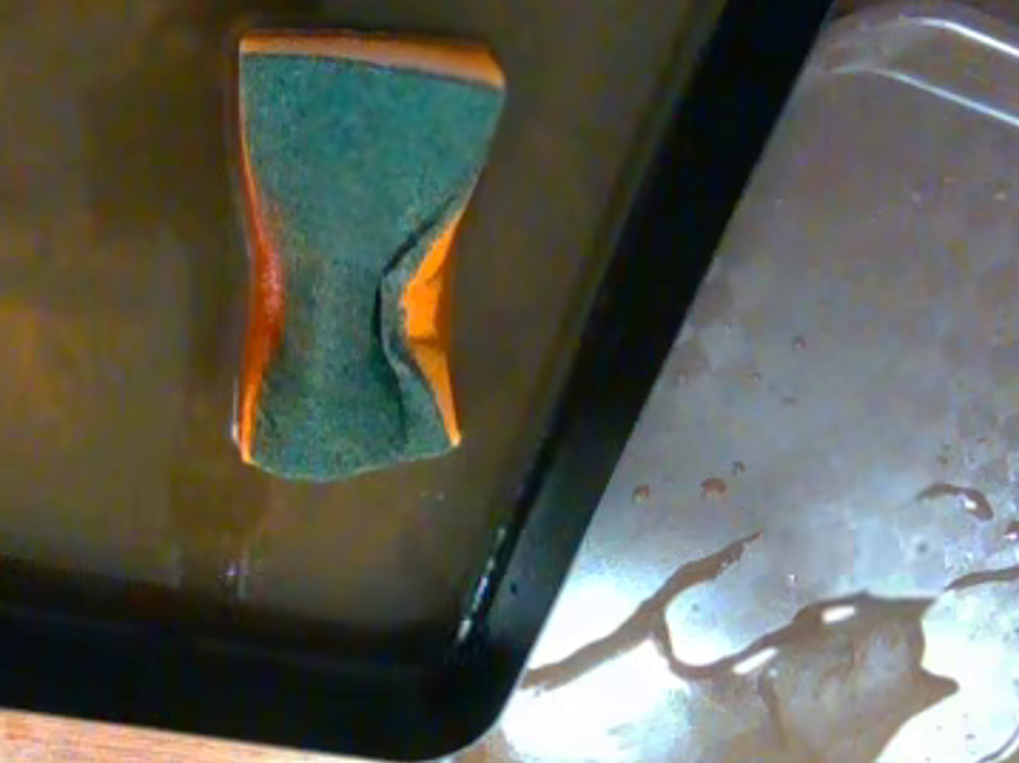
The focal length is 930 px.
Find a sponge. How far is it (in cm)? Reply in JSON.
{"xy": [371, 109], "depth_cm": 18.0}
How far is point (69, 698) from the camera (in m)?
0.24
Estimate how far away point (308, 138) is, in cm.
18.2
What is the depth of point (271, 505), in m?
0.26
